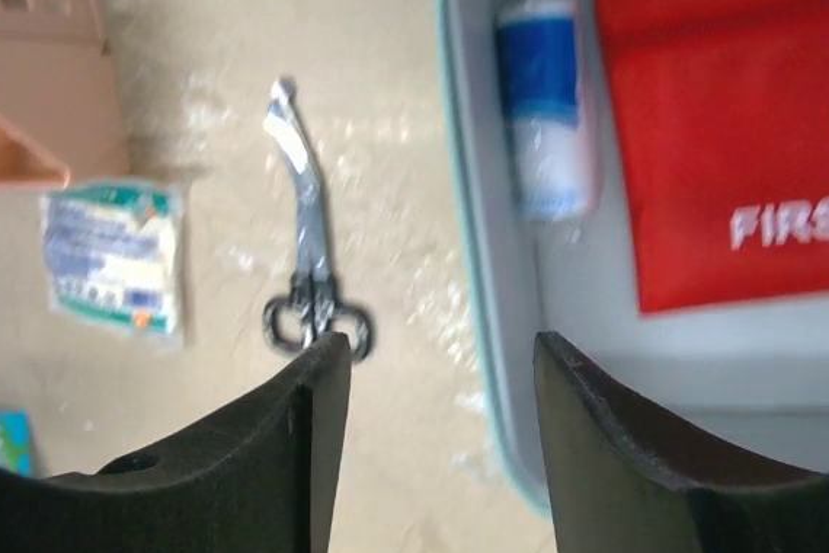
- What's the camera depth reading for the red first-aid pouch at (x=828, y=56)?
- 21.4 centimeters
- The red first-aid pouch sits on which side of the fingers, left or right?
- right
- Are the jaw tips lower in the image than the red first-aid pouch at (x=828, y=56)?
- yes
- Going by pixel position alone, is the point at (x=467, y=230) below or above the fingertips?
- above
